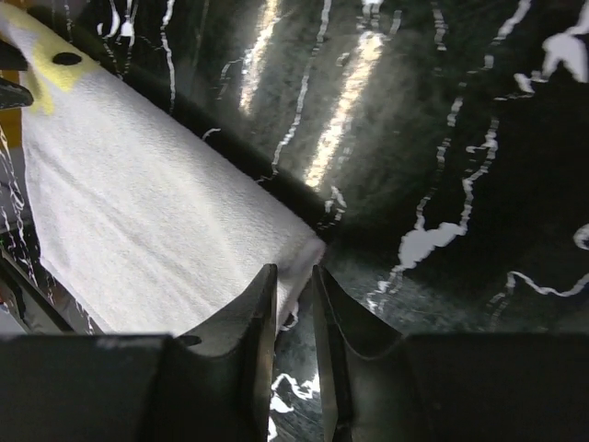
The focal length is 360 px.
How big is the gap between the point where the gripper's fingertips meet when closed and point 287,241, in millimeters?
13

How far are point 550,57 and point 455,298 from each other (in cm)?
8.3

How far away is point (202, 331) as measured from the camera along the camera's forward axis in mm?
81

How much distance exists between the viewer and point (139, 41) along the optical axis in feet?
0.585

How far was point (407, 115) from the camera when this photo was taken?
0.120 metres

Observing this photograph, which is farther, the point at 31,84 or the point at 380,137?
the point at 31,84

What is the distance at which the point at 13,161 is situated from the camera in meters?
0.328

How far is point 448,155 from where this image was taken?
0.385ft

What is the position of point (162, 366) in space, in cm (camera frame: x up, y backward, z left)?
(-1.3, -3.2, 1.2)

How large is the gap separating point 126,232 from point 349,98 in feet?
0.595

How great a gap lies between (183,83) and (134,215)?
9.4 centimetres

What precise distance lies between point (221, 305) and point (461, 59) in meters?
0.168

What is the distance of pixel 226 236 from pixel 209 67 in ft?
0.248

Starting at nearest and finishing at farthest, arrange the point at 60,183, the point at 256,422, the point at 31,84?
the point at 256,422
the point at 31,84
the point at 60,183

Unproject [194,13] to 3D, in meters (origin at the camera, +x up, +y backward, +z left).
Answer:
(0.091, -0.153, 0.044)

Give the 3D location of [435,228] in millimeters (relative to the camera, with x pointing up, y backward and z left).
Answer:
(-1, -129, -49)

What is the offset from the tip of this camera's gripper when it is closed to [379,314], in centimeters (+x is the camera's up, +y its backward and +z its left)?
(-2.0, -0.9, -3.7)

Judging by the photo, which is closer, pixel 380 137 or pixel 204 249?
pixel 380 137

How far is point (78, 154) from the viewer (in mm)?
235

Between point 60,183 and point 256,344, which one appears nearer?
point 256,344

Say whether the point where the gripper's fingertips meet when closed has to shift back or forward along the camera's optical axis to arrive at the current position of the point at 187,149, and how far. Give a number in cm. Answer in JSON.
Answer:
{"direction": "forward", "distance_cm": 2.0}

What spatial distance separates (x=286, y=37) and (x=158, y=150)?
3.24 inches

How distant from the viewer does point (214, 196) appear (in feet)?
0.535

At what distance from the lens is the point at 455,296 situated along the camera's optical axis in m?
0.135

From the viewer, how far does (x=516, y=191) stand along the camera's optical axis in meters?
0.110

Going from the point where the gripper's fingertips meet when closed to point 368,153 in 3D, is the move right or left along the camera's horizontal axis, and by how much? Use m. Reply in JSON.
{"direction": "right", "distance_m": 0.028}

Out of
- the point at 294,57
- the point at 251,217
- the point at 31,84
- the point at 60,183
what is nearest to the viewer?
the point at 294,57
